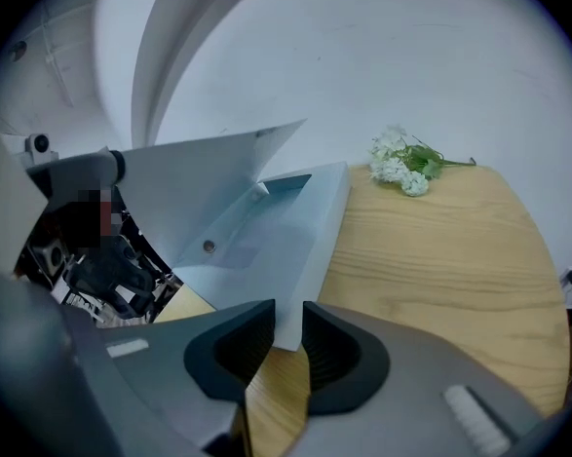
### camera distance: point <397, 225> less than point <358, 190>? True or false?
True.

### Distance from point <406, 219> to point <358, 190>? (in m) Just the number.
0.123

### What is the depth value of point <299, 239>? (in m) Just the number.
0.145

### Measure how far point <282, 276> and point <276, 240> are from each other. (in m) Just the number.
0.041

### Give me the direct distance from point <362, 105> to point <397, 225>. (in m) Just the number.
0.279

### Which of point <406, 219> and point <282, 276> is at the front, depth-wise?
point <282, 276>

